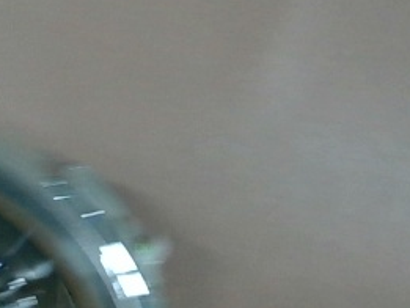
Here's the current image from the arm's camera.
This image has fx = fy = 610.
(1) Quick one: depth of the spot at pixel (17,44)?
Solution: 38.6 centimetres
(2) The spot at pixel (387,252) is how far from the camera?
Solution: 42.5 centimetres
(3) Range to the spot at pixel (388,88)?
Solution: 42.3 centimetres
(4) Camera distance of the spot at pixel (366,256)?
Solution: 42.2 centimetres
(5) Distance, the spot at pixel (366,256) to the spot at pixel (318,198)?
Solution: 5.6 centimetres
